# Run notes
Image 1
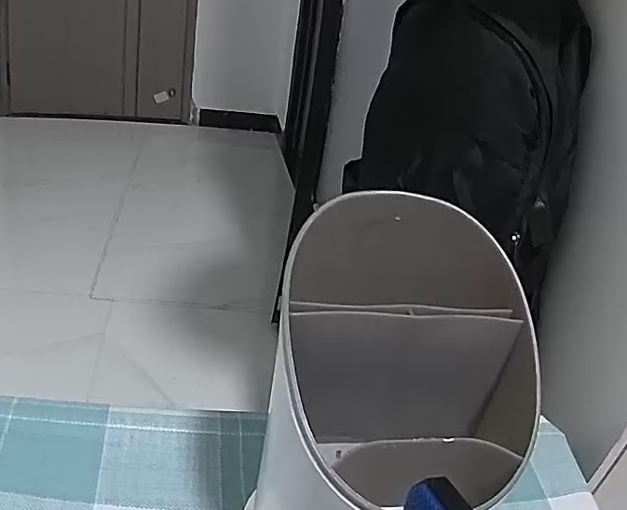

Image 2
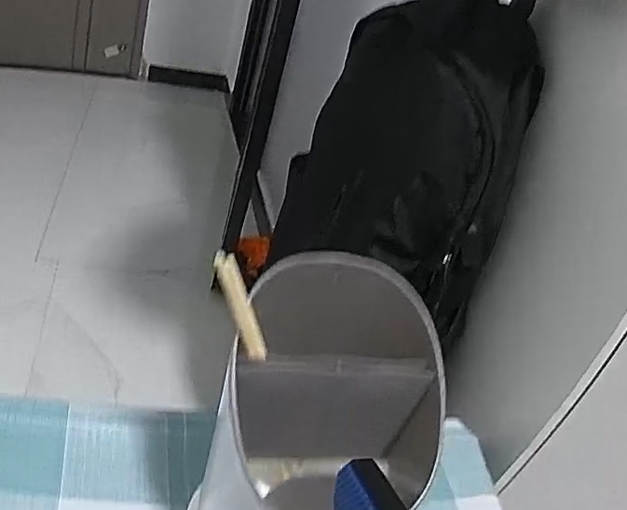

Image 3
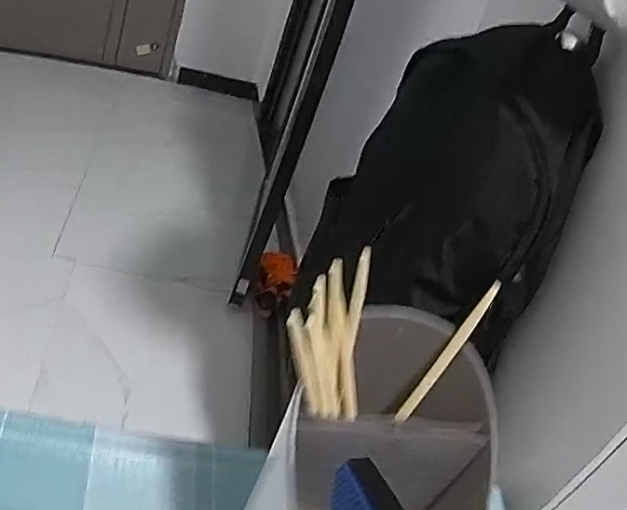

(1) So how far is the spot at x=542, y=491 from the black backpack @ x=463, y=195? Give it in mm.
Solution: 262
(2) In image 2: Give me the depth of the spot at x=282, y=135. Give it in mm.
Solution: 1445
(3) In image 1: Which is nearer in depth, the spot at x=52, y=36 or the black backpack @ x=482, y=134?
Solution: black backpack @ x=482, y=134
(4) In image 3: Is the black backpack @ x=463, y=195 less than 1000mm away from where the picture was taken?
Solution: yes
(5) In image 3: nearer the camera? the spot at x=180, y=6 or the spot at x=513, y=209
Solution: spot at x=513, y=209
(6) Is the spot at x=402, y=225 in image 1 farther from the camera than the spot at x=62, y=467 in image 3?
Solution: no
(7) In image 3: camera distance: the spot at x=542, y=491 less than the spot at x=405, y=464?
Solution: no
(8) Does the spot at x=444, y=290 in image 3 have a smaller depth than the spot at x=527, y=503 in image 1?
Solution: no
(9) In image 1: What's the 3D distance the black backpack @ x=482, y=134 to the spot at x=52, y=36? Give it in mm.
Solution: 2293
